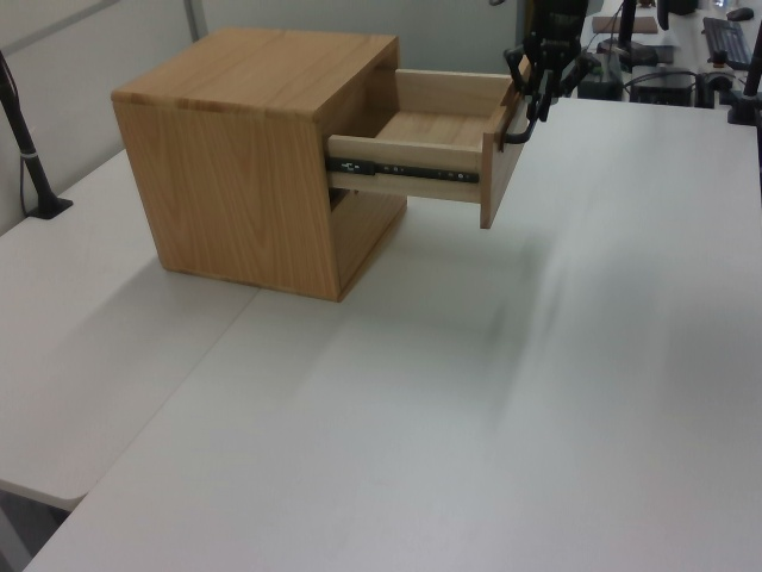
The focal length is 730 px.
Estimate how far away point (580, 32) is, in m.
1.008
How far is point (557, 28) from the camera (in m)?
0.992
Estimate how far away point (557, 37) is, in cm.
99.8
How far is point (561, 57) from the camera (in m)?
1.030
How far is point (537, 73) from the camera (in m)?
1.043
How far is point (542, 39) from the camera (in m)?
1.024
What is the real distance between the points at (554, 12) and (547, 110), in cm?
14.6
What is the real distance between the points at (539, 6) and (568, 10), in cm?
4.0
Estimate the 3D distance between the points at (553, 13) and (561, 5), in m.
0.015
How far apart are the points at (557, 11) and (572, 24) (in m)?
0.028
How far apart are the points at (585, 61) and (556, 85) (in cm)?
5.1
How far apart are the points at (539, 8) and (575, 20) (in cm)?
5.1
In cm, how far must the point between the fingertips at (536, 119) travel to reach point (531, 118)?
1.6
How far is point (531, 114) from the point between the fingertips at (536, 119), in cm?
1.7
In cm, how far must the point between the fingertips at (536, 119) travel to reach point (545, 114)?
1.9
